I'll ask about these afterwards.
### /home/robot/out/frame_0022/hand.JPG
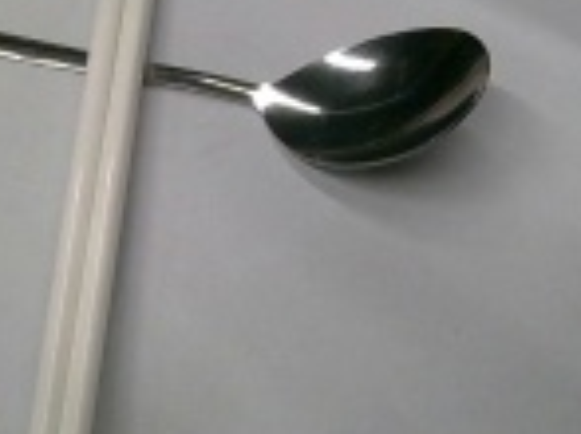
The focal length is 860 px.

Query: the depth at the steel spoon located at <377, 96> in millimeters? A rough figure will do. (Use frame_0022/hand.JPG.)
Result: 167 mm
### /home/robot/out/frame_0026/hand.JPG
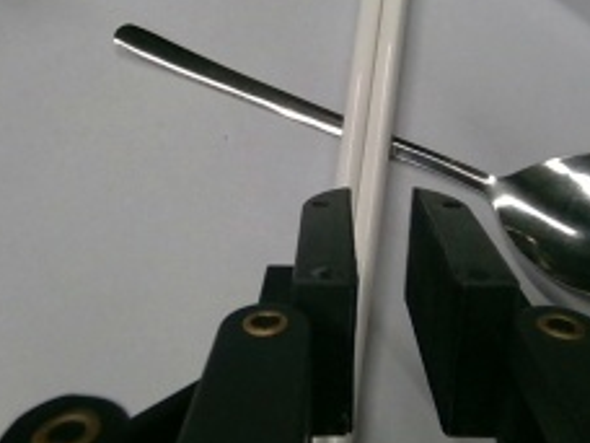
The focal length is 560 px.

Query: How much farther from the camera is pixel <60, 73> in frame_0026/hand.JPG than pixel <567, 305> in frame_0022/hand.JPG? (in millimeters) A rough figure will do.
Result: 40 mm
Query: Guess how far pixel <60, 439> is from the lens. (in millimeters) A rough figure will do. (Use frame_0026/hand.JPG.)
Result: 55 mm
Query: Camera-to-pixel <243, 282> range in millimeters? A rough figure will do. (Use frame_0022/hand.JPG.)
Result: 163 mm
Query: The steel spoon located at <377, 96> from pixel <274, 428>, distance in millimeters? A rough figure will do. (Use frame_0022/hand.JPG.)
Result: 66 mm
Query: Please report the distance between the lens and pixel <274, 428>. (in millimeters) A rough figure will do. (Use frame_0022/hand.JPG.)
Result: 145 mm
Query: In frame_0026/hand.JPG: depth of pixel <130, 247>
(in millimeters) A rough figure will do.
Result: 157 mm
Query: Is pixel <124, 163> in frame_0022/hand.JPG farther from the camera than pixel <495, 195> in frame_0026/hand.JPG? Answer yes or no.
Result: Yes
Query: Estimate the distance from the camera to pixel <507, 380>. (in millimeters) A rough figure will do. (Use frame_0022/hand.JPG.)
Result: 146 mm
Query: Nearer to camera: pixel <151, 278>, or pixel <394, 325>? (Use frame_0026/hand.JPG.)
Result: Pixel <394, 325>
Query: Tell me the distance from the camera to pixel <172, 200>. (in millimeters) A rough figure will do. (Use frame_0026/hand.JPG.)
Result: 161 mm
